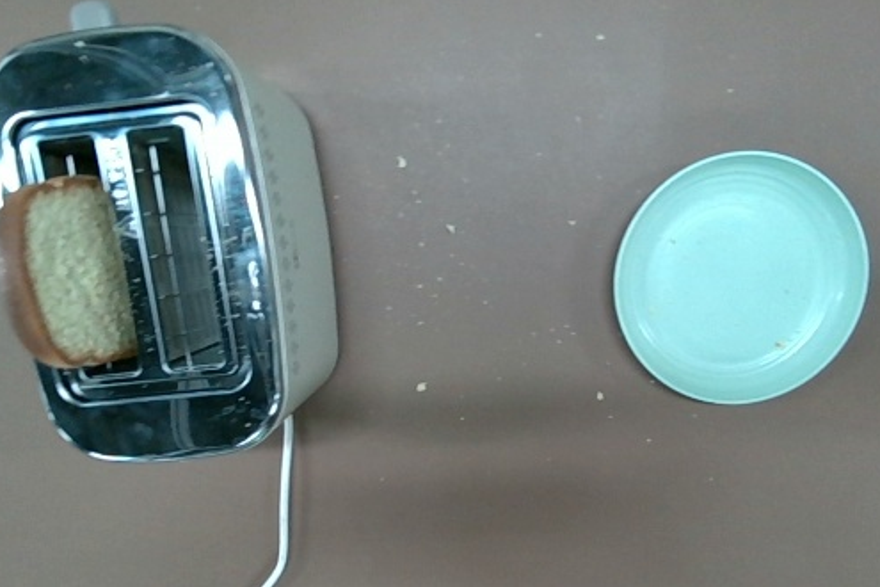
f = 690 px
Could you check if the blue plate located at <744, 257> is to the left or right of the toaster in this image?
[a] left
[b] right
Answer: b
If the toaster were slid to the blue plate located at <744, 257>, which way would it move in the image, down or up?
[a] down
[b] up
Answer: a
The blue plate located at <744, 257> wider than 0.4 m?
[a] Yes
[b] No
Answer: b
From where the camera sits, is the blue plate located at <744, 257> farther or closer than the toaster?
[a] farther
[b] closer
Answer: a
